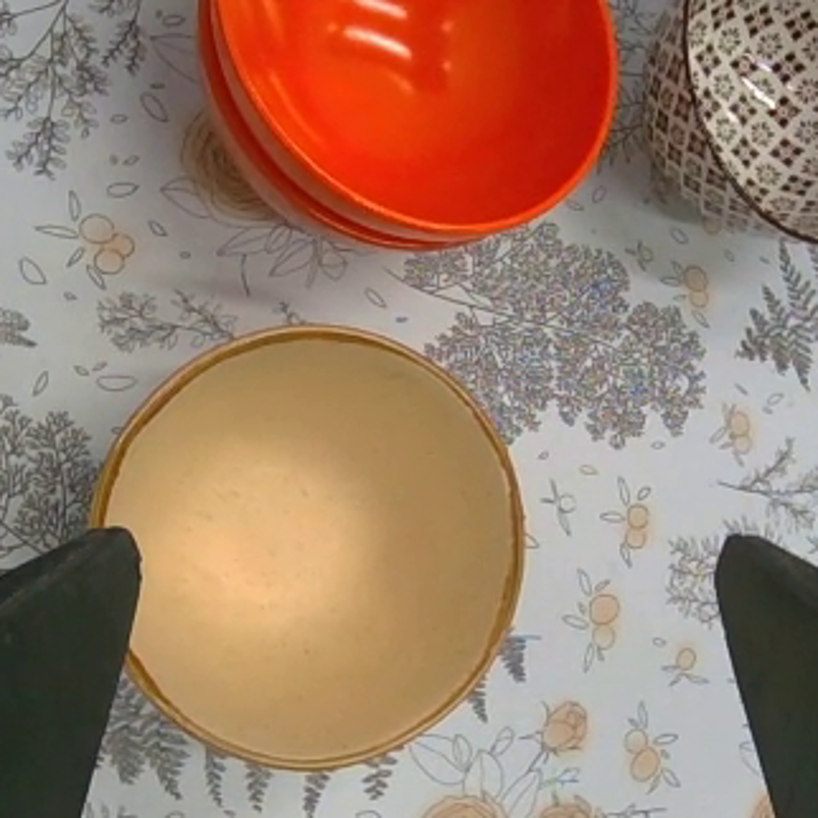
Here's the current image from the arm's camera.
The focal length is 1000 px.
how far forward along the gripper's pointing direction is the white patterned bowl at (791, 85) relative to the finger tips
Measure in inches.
10.7 in
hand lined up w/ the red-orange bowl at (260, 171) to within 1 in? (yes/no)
no
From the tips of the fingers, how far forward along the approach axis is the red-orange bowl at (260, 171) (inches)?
5.3 in
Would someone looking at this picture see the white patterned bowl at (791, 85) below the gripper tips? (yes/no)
no
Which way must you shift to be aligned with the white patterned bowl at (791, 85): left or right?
right
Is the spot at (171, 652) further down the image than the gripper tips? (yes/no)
yes
